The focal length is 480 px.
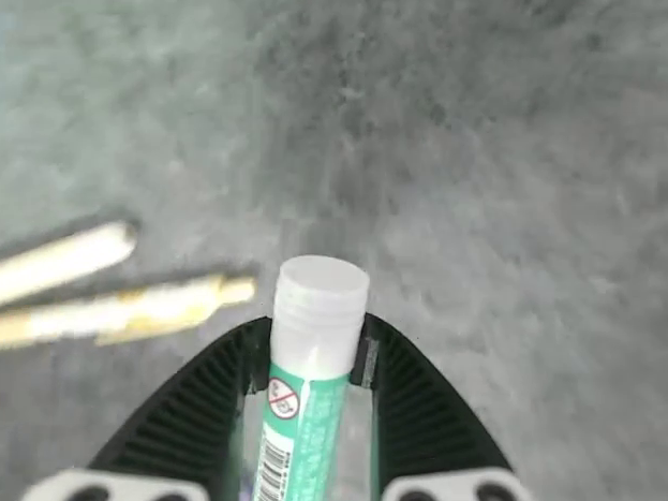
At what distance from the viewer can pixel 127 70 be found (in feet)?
0.462

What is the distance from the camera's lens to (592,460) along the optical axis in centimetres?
18.4

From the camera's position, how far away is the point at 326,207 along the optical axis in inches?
6.02

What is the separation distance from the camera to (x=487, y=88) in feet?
0.453

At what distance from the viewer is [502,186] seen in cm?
14.8

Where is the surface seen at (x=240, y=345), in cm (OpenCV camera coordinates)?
(-2.2, 2.3, 11.6)

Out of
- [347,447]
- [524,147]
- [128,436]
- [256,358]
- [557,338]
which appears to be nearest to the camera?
[128,436]

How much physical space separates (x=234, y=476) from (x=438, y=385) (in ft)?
0.145

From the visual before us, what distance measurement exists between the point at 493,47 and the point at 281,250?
8.7 centimetres

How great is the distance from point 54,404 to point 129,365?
37 mm

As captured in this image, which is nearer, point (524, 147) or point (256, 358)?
point (256, 358)

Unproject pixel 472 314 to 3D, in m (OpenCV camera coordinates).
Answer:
(0.047, 0.022, 0.164)

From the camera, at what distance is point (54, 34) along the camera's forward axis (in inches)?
5.43

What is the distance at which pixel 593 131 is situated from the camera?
14.1 centimetres

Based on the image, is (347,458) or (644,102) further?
(347,458)

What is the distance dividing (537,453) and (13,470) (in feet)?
0.688

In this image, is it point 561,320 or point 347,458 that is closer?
point 561,320

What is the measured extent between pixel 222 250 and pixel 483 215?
8.5 cm

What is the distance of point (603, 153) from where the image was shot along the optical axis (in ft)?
0.470

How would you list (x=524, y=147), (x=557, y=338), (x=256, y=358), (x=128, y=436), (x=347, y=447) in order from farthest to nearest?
(x=347, y=447)
(x=557, y=338)
(x=524, y=147)
(x=256, y=358)
(x=128, y=436)

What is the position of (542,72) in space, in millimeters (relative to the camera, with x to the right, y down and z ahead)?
(58, -50, 136)

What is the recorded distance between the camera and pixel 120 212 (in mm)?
156

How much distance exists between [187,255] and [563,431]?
15.1 cm
